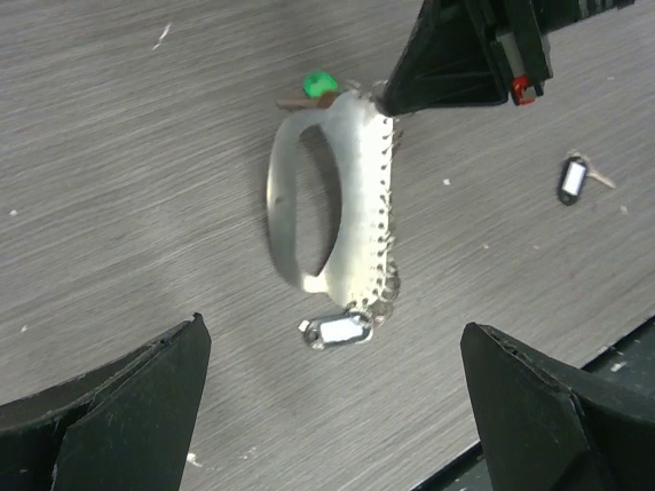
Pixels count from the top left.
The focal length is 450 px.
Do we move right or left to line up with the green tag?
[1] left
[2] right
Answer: 1
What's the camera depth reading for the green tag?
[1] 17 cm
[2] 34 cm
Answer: 2
